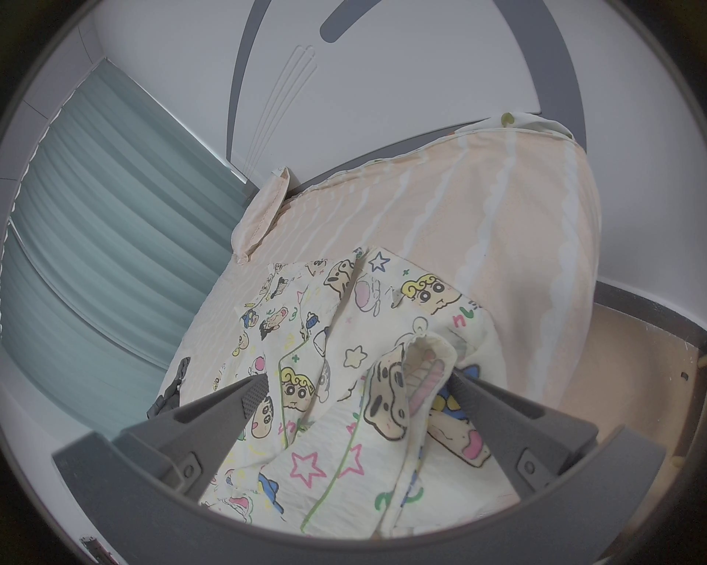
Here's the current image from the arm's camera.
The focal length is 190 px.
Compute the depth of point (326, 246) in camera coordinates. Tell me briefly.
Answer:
Approximately 32.1cm.
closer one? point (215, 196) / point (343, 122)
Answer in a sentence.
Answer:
The closer one is point (343, 122).
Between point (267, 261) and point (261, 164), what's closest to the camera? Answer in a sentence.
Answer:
Point (267, 261) is closer.
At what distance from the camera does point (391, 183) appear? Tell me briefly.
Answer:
Approximately 29.9cm.
